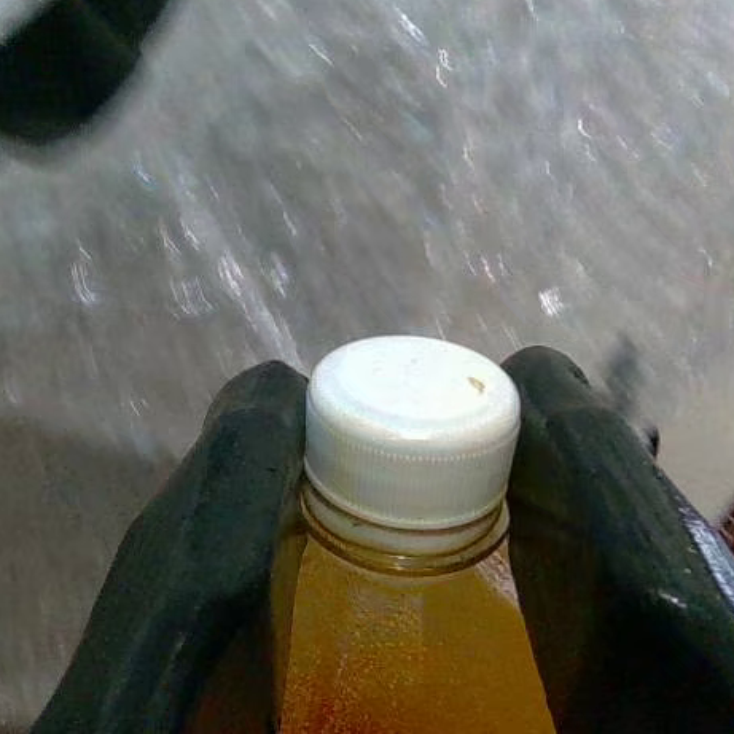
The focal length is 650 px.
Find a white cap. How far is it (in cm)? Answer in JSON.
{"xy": [413, 416], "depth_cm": 7.4}
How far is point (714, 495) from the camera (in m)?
0.694
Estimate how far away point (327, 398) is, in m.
0.077
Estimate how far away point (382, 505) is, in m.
0.074
